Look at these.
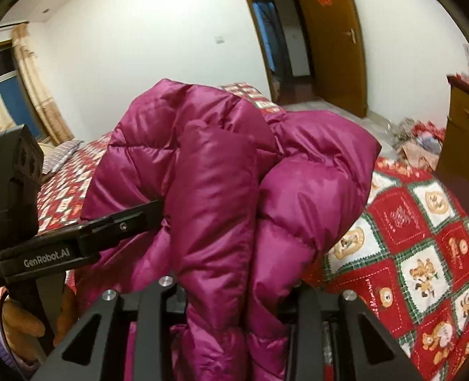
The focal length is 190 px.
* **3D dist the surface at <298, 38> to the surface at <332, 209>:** 134.2 inches
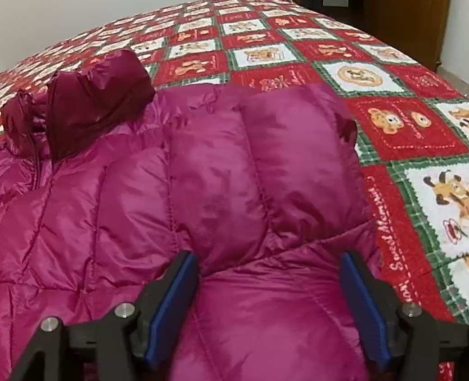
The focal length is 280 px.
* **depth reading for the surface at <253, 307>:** 3.8 inches
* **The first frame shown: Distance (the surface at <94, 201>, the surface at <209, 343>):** 4.8 inches
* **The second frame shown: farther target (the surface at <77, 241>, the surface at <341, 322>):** the surface at <77, 241>
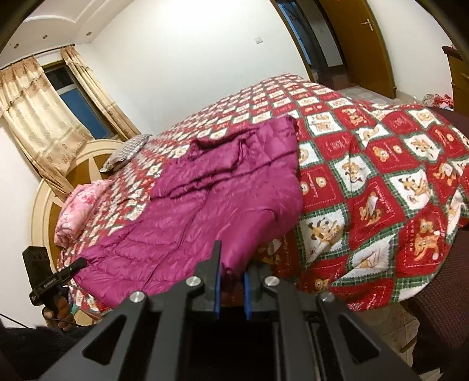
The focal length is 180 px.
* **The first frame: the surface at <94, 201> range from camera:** 4.5 inches
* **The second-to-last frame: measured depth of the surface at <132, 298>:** 4.2 inches
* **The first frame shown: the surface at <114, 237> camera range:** 4.0 inches
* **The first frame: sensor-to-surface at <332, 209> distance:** 3.1 inches
